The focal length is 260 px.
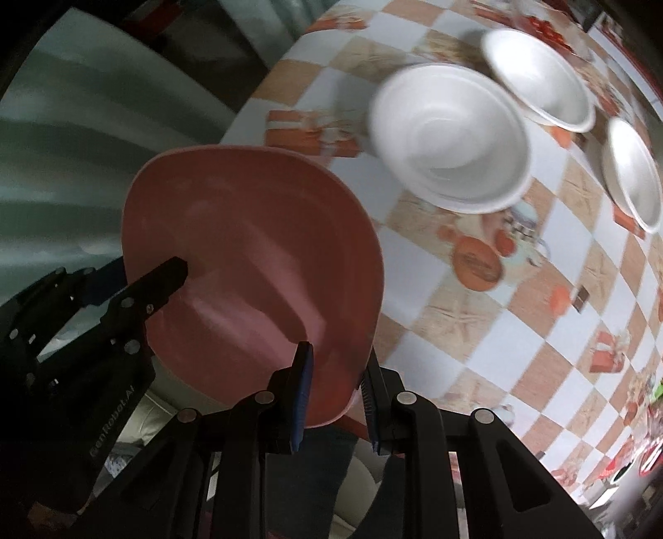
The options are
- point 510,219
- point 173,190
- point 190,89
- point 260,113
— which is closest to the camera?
point 173,190

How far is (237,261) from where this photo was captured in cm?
13.4

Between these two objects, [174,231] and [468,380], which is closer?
[174,231]

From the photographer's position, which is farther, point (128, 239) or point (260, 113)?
point (260, 113)

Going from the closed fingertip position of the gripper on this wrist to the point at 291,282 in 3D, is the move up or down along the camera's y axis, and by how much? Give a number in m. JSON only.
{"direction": "up", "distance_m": 0.036}

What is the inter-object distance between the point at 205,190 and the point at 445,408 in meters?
0.251

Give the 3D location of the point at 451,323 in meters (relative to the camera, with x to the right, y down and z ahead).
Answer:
(0.100, 0.035, 0.195)

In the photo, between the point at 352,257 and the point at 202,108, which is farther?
the point at 202,108

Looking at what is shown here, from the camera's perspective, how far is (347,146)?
203mm

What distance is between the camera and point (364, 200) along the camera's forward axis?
20.5 cm

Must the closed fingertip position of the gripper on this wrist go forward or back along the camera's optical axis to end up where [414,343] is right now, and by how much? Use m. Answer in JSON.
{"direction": "forward", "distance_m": 0.075}

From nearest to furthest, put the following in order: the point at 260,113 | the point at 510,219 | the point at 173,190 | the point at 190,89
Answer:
the point at 173,190 < the point at 510,219 < the point at 260,113 < the point at 190,89

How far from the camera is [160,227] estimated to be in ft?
0.385

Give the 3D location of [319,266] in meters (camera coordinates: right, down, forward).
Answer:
(-0.006, -0.007, 0.125)

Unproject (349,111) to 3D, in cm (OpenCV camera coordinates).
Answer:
(1.7, -15.7, 19.9)

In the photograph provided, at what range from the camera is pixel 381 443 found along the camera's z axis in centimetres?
6.3

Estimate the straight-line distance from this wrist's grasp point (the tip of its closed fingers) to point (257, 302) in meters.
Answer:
0.051

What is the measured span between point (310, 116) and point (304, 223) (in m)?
0.159

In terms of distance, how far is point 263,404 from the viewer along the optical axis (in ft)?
0.236

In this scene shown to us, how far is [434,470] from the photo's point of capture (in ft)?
0.146

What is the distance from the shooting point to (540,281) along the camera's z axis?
0.172 meters

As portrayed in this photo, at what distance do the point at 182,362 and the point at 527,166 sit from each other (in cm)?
28.9

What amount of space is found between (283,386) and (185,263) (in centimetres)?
9.5

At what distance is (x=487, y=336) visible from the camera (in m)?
0.188

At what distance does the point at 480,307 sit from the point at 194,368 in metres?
0.220

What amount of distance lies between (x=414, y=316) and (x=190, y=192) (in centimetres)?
18.3

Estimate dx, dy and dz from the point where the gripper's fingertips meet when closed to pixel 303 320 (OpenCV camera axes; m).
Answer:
(-0.017, -0.015, 0.011)
